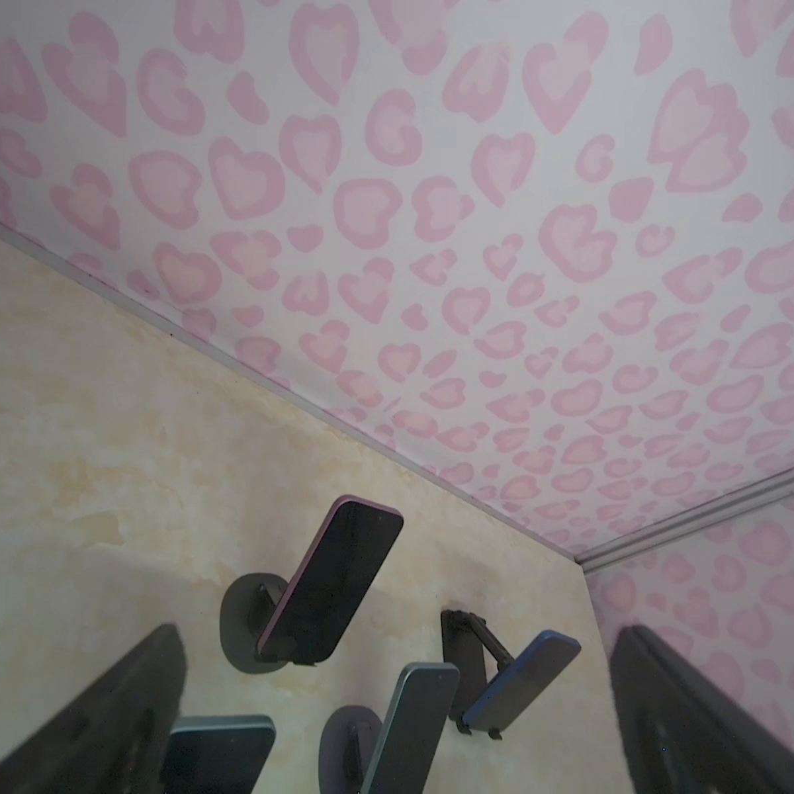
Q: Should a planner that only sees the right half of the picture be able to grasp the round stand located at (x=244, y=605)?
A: no
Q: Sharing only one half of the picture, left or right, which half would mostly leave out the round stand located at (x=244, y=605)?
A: right
